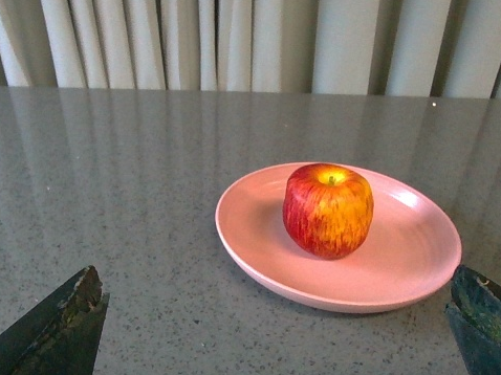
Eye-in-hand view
the plate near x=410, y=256 from gripper fingertips: 26.7 cm
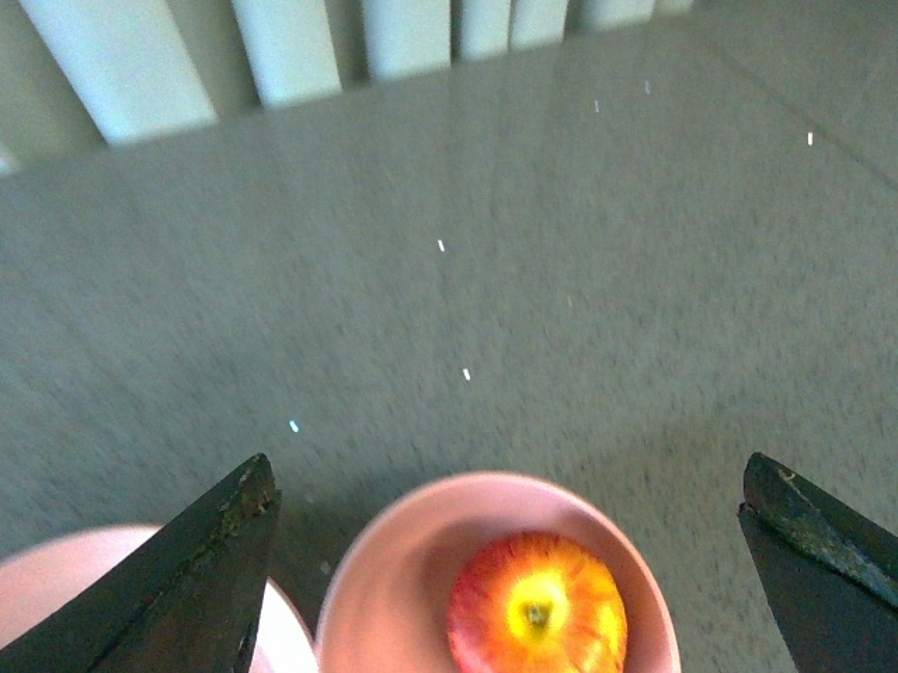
the bowl near x=382, y=623 from gripper fingertips: 16.7 cm
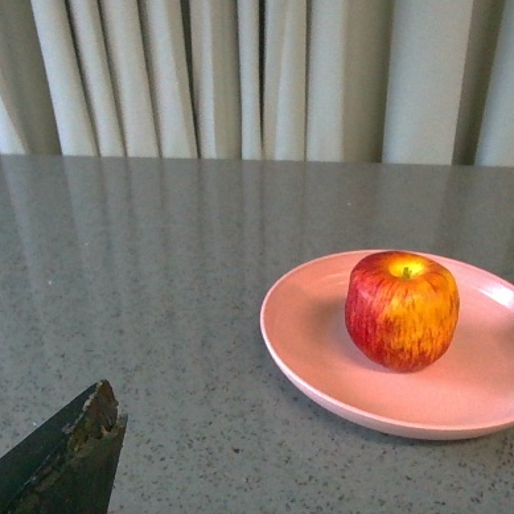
the apple from gripper fingertips: 20.5 cm
